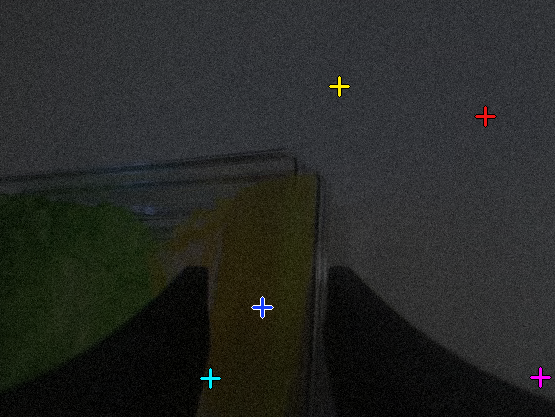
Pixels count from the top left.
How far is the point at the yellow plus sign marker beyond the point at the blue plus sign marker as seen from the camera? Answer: 8.9 cm.
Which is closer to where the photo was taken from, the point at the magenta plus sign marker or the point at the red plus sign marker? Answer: The point at the magenta plus sign marker.
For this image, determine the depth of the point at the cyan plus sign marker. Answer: 17.9 cm.
